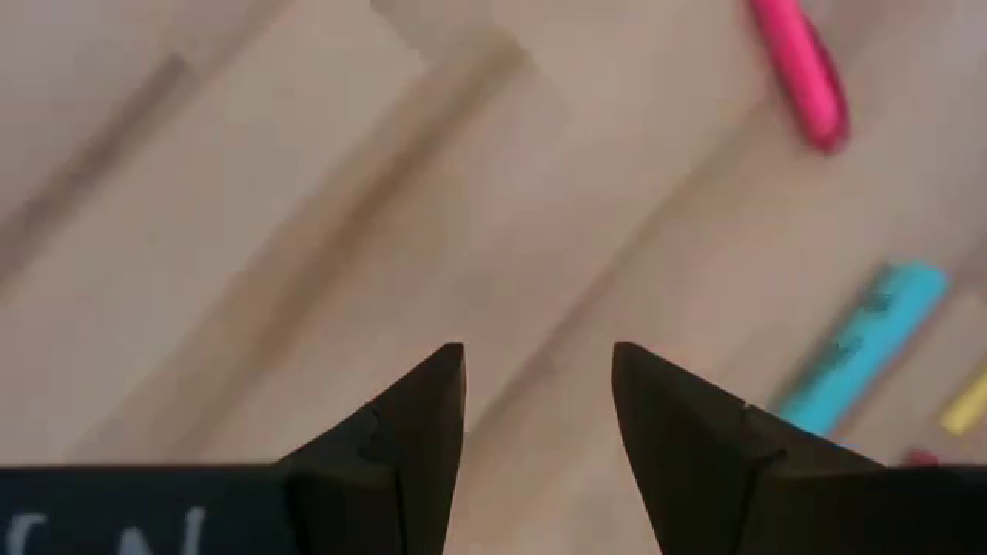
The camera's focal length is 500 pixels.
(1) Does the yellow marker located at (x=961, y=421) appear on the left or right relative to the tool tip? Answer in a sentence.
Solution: With the gripper as reference, the yellow marker located at (x=961, y=421) sits to the right.
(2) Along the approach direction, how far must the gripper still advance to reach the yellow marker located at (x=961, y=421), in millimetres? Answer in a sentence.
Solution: Along the tool axis, the yellow marker located at (x=961, y=421) sits beyond the tool tip by 102 millimetres.
